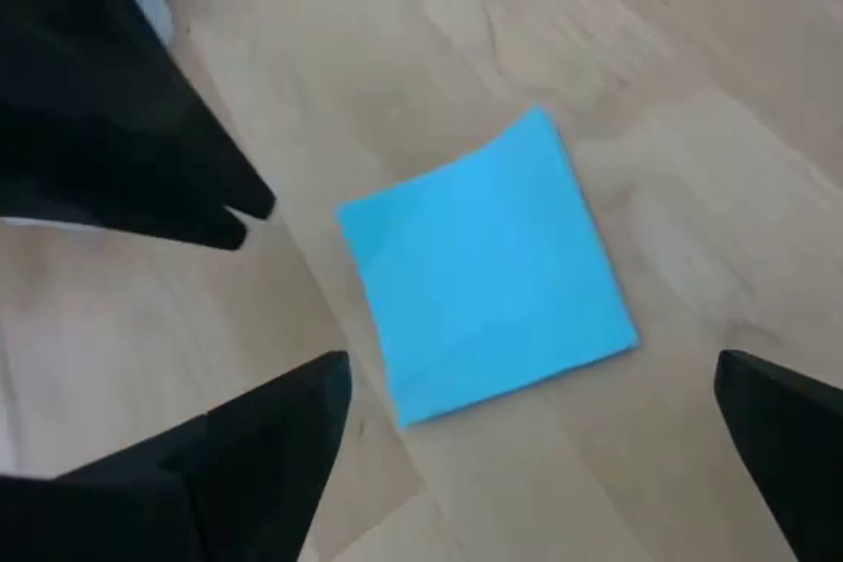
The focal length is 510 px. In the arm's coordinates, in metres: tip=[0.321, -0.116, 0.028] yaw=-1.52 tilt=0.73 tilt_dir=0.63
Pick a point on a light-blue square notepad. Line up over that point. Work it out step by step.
Light-blue square notepad: at (500, 311)
Spot straight below the gripper: (574, 376)
Error right in the image: about -0.020 m
Error up in the image: about 0.019 m
Image right, in the arm's axes = (cos(yaw), sin(yaw)) = (cos(-1.52), sin(-1.52)) = (0.051, -0.999)
Image up, in the arm's axes = (-sin(yaw), cos(yaw)) = (0.999, 0.051)
Move = error right * image right + error up * image up = -0.020 * (0.051, -0.999) + 0.019 * (0.999, 0.051) = (0.018, 0.021) m
New position = tip + move = (0.321, -0.116) + (0.018, 0.021) = (0.339, -0.095) m
Length of the move = sqrt(0.018^2 + 0.021^2) = 0.028 m
Lined up before moving (within 0.02 m)? 0.028 >= 0.02, so no
